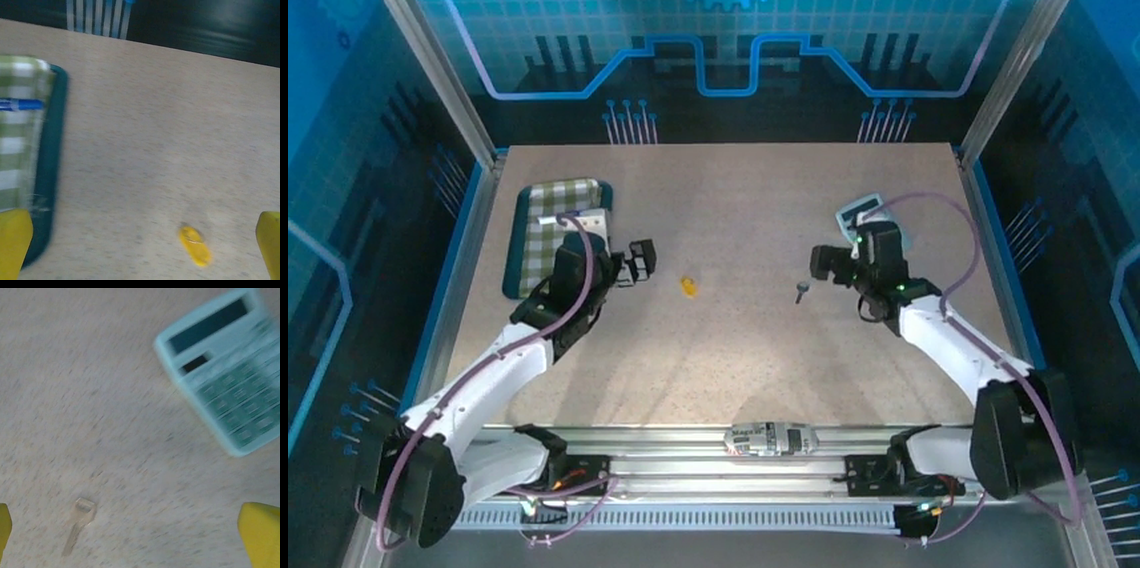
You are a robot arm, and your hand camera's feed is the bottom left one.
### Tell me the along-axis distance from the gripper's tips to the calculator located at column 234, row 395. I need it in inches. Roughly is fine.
5 in ahead.

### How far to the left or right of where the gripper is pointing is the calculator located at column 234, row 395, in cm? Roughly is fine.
Best guess: 11 cm to the right.

